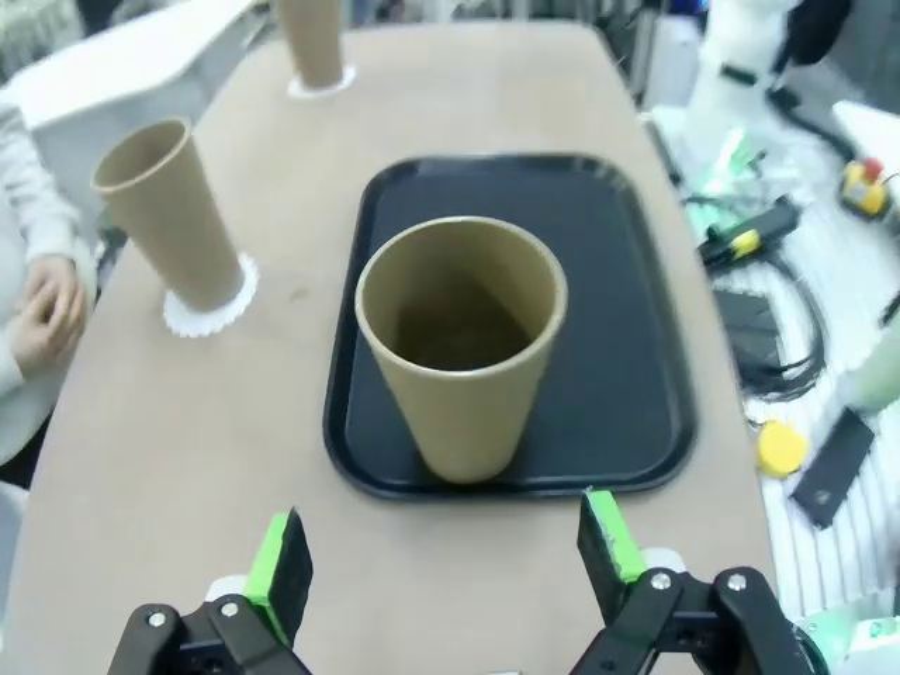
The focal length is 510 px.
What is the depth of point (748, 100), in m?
0.592
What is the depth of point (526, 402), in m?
0.234
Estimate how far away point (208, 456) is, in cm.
34.5
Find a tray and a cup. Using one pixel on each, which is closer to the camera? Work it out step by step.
Tray: pixel (613, 421), depth ~ 34.3 cm
Cup: pixel (151, 183), depth ~ 28.9 cm
Depths: 28.9 < 34.3
Answer: cup
